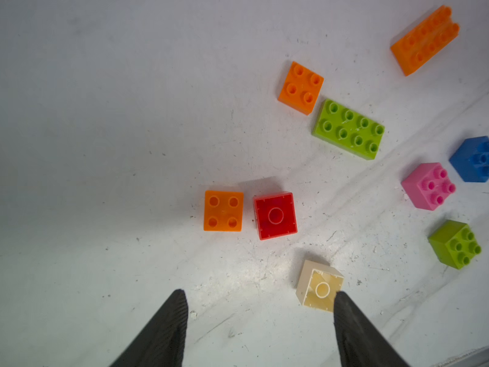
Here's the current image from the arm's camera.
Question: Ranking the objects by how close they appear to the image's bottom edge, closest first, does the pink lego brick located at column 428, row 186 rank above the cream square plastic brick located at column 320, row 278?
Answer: no

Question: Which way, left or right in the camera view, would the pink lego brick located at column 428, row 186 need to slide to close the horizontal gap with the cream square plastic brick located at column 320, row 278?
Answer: left

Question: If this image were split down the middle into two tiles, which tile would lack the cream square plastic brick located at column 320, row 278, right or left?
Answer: left

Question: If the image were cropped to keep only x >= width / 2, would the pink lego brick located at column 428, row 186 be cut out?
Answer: no

